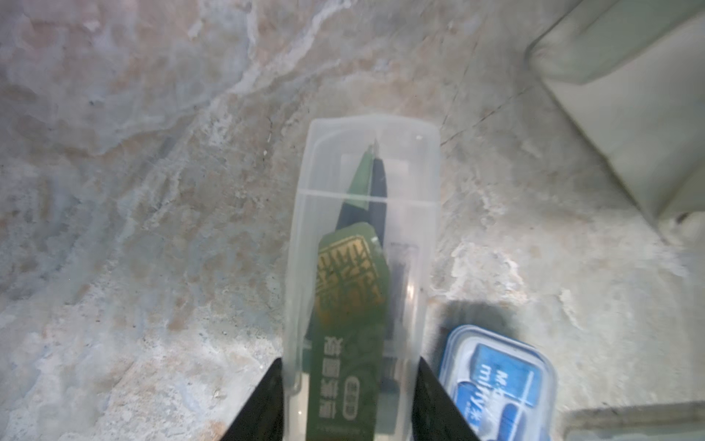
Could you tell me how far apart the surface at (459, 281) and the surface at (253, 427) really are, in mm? approx. 121 mm
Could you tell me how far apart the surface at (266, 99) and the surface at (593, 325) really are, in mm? approx. 230 mm
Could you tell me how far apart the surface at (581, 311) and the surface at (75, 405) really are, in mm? approx. 284 mm
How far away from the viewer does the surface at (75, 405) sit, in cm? approx. 12.7 cm
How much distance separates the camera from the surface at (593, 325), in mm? approx. 148 mm
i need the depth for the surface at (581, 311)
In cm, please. approx. 14.8 cm
